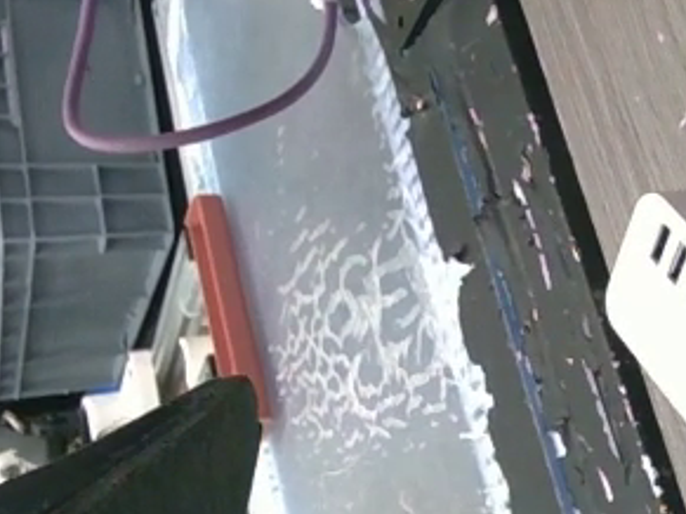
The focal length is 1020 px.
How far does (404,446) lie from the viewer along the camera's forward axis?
0.546 metres

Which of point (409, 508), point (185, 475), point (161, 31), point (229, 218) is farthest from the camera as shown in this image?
point (161, 31)

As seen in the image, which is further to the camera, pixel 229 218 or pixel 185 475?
pixel 229 218

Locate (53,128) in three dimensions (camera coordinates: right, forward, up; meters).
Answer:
(-0.295, 1.160, 0.134)

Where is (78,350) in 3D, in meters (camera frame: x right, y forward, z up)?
(-0.308, 1.318, -0.114)

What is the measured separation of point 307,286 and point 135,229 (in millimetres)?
499

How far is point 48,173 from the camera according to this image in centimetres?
113.8

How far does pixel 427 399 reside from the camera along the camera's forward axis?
51.3cm

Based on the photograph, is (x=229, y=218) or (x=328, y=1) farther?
(x=229, y=218)

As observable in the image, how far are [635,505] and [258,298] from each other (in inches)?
18.88

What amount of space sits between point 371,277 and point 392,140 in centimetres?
8.2

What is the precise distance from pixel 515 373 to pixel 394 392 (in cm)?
14.2

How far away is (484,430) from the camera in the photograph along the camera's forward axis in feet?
1.489

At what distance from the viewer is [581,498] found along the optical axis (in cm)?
38.6

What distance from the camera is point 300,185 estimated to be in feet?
2.238

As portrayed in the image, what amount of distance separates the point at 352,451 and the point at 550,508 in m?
0.242

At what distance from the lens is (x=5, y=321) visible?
4.143 ft

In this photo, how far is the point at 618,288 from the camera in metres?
0.298

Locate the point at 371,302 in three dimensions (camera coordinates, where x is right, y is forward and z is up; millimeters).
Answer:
(18, 575, -26)

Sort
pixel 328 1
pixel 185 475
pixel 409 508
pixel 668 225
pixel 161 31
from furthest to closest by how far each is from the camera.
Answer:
pixel 161 31 → pixel 328 1 → pixel 409 508 → pixel 668 225 → pixel 185 475

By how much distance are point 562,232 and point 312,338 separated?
32.5 centimetres

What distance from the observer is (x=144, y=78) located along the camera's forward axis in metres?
1.184

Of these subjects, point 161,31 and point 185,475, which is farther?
point 161,31
